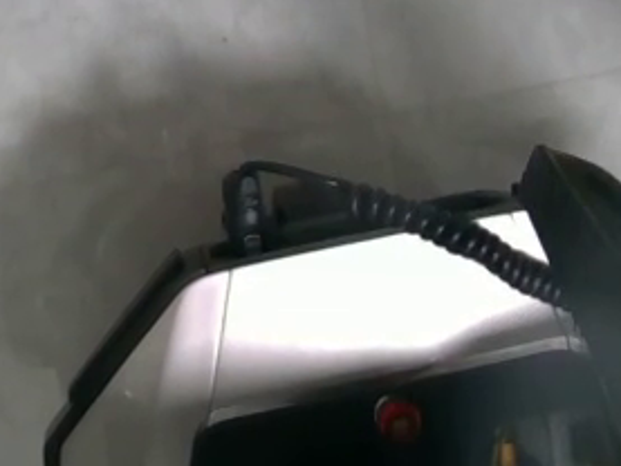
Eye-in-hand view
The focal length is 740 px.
Pixel (559, 426) vs pixel (335, 144), which is nearer the lens? Pixel (559, 426).
How far is pixel (84, 355) away from pixel (335, 144)? Measure in millimetres. Approximately 311 mm.
Does pixel (536, 325) lie farther from the camera than pixel (77, 86)? True or false? False.
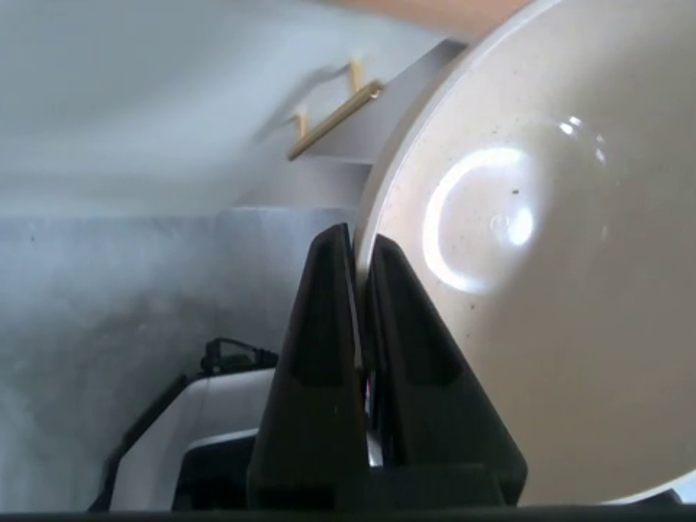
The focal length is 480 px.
Pixel (200, 122) vs pixel (108, 413), which is nearer the lens? Pixel (200, 122).
How far is pixel (689, 57) away from pixel (100, 99)? Measure in millimetres. Approximately 311 mm.
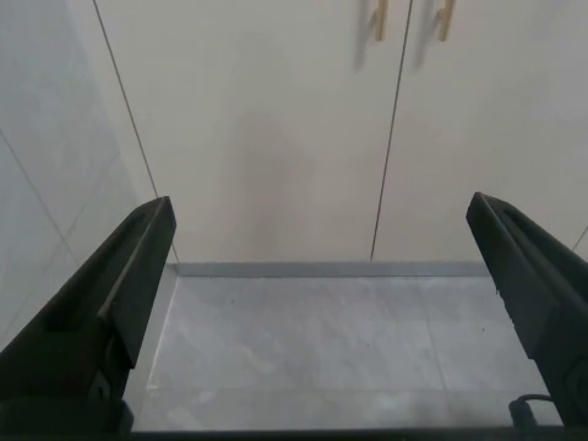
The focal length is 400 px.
Pixel (422, 194) vs pixel (15, 143), which is nearer the lens? Pixel (15, 143).
How far is pixel (15, 143) away from pixel (5, 290)? Measure in millimetres. Approximately 154 mm.
